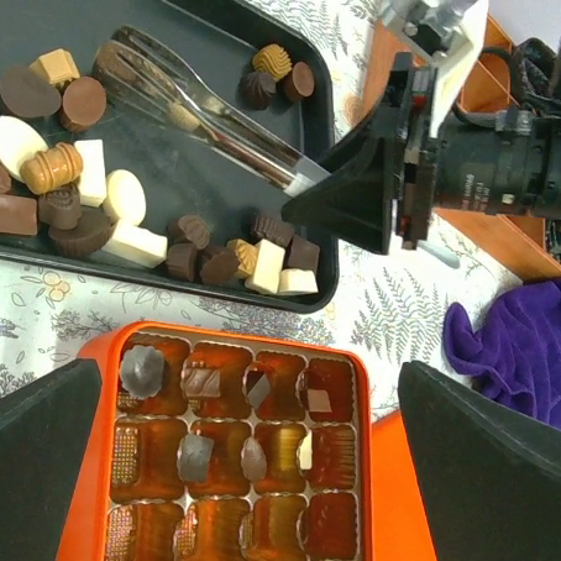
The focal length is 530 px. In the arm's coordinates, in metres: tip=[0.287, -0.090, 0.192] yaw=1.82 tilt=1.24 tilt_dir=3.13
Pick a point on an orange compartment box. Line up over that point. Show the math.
Orange compartment box: pixel (183, 524)
Spot straight below the gripper: (54, 409)
Error right in the image ~ 0.065 m
Error up in the image ~ -0.061 m
Image right, in the arm's axes = (cos(yaw), sin(yaw)) = (cos(1.82), sin(1.82)) = (-0.247, 0.969)
Image up, in the arm's axes = (-sin(yaw), cos(yaw)) = (-0.969, -0.247)
Move = error right * image right + error up * image up = 0.065 * (-0.247, 0.969) + (-0.061) * (-0.969, -0.247) = (0.043, 0.078) m
Target = tip + move = (0.287, -0.090) + (0.043, 0.078) = (0.330, -0.012) m
Distance to move = sqrt(0.043**2 + 0.078**2) = 0.089 m
Lined up already (within 0.02 m)? 0.089 >= 0.02, so no
